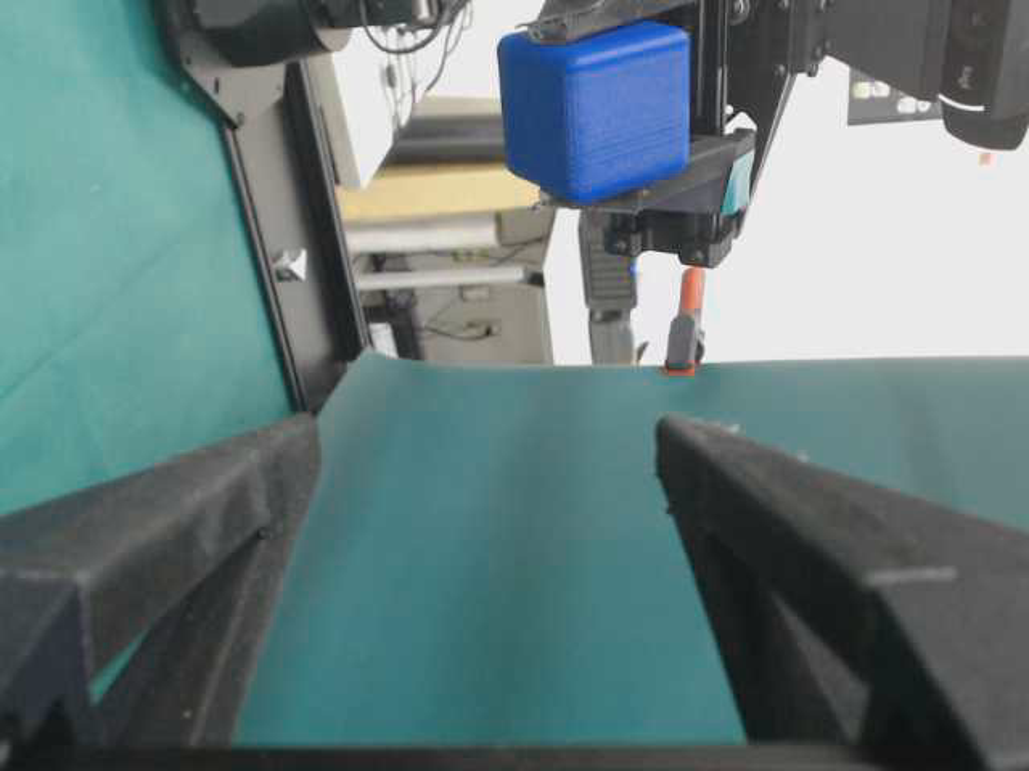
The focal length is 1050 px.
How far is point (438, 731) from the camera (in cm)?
56.8
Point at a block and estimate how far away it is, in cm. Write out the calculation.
Location: (597, 106)
Endpoints: (503, 123), (691, 106)
Size in the image = √((691 − 503)² + (123 − 106)²) = 189 px
True size ≈ 5.1 cm
Depth = focal length × true size / size in the image = 1050 × 5.1 / 189 = 28.3 cm
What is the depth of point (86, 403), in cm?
52.4
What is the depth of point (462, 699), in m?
0.583
